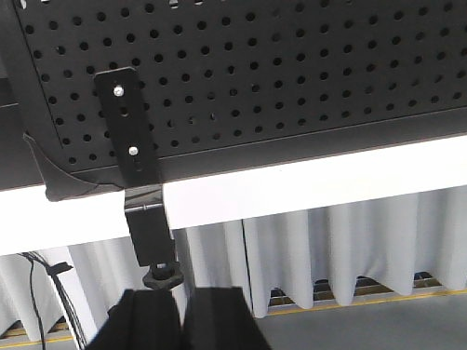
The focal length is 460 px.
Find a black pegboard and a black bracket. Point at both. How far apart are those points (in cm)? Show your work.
Black pegboard: at (236, 72), depth ≈ 31.9 cm
Black bracket: at (116, 86), depth ≈ 32.1 cm
Difference across the image ≈ 8.4 cm
Depth difference = 32.1 - 31.9 = 0.2 cm
Distance = sqrt(difference across the image^2 + depth difference^2) = sqrt(8.4^2 + 0.2^2) = 8.4 cm
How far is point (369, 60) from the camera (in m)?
0.32
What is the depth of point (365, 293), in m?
1.36
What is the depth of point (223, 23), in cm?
30.5
